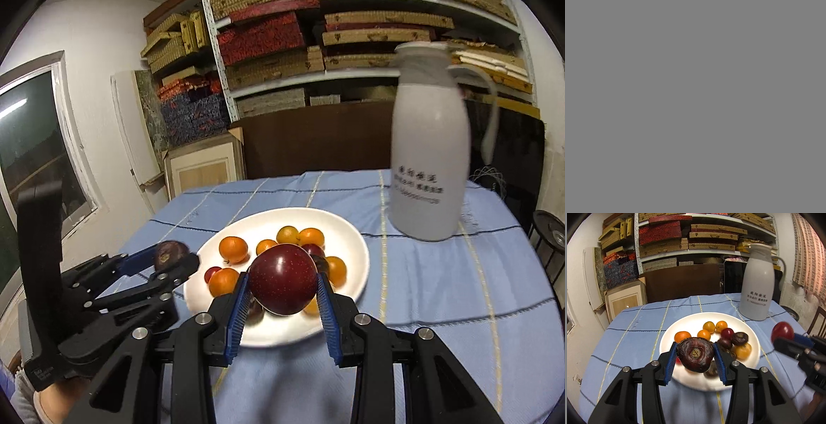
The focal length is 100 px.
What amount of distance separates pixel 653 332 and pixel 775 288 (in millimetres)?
1620

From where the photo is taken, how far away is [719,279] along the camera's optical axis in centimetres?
104.2

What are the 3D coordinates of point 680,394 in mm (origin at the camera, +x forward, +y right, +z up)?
(163, -29, -153)

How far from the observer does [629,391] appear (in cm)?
4.6

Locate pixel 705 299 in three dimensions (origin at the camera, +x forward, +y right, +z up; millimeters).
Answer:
(515, 56, 107)

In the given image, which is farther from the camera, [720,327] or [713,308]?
[713,308]

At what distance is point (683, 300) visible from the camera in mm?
516

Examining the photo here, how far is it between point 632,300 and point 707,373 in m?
1.116

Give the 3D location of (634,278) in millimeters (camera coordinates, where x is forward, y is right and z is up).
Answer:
(980, -745, 499)

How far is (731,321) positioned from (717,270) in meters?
0.880

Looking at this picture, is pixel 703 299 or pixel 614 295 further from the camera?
pixel 614 295

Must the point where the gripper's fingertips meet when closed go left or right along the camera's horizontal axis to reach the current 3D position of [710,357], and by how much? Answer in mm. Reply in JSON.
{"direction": "right", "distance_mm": 17}

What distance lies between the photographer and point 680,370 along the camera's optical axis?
0.655ft

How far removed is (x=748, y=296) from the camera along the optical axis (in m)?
0.328

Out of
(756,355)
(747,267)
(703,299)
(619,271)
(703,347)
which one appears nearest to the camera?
(703,347)

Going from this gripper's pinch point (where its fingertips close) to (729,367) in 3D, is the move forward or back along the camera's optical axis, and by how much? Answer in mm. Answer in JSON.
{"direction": "back", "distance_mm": 55}

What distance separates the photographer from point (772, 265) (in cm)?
24.1

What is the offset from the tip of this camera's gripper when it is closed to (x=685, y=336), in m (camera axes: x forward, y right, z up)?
(0.112, -0.024, -0.007)

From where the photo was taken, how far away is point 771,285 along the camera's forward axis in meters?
0.270

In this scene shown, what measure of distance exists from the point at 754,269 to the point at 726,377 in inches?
13.93

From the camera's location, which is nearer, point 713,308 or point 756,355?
point 756,355

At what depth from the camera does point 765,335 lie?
0.914ft

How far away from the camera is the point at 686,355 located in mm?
104

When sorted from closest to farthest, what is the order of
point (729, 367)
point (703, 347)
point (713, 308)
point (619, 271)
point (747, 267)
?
point (729, 367) → point (703, 347) → point (747, 267) → point (713, 308) → point (619, 271)

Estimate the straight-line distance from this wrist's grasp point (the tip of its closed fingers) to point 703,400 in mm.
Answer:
127

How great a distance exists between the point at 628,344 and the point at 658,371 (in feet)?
0.954

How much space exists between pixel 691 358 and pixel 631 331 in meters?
0.337
